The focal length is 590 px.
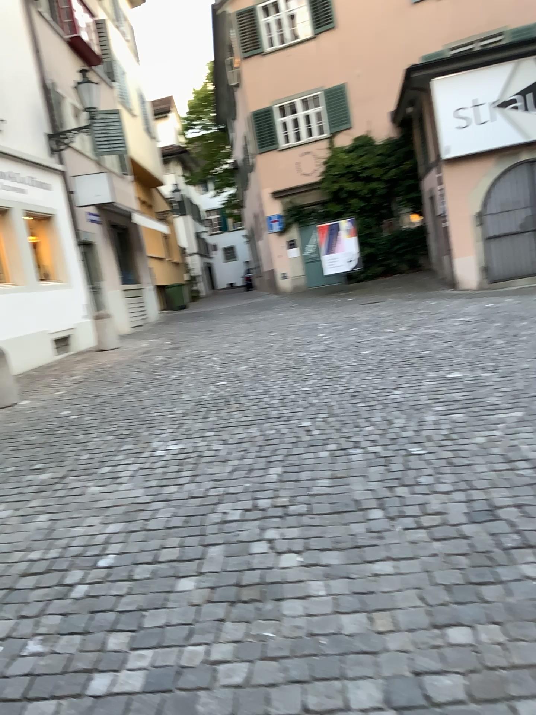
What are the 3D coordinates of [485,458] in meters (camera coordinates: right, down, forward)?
(1.21, 0.60, 3.30)

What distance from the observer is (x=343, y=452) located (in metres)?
3.72

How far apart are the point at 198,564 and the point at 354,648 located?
0.87 metres

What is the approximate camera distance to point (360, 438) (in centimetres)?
394

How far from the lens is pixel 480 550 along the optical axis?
2.37 metres

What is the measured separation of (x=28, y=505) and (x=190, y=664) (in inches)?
75.2

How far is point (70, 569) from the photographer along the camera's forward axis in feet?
8.73

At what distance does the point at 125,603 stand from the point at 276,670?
761 mm

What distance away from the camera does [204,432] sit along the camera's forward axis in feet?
15.0

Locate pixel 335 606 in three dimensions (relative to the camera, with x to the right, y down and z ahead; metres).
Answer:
(0.25, 0.93, 2.16)

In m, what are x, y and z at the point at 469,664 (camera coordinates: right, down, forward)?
(0.61, 0.95, 1.79)

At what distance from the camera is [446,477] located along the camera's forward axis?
10.2 ft

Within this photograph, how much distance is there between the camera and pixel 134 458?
413 cm

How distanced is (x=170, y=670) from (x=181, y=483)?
1.63m

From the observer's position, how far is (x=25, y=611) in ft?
7.82

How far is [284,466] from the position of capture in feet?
11.9

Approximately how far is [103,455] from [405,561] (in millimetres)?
2572

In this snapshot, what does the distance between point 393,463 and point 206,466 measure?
1180mm
